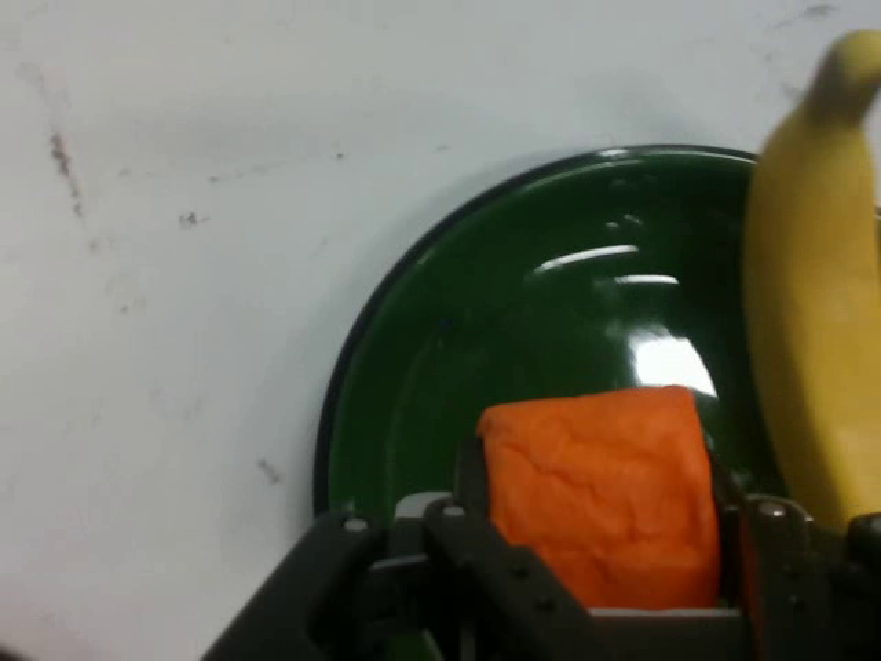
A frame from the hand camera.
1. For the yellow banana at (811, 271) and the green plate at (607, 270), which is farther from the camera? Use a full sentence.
Of the pair the yellow banana at (811, 271) and the green plate at (607, 270), the one farther out is the green plate.
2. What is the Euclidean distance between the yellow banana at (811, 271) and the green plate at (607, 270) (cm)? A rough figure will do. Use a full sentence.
As the crow flies, the yellow banana at (811, 271) to the green plate at (607, 270) is 7 cm.
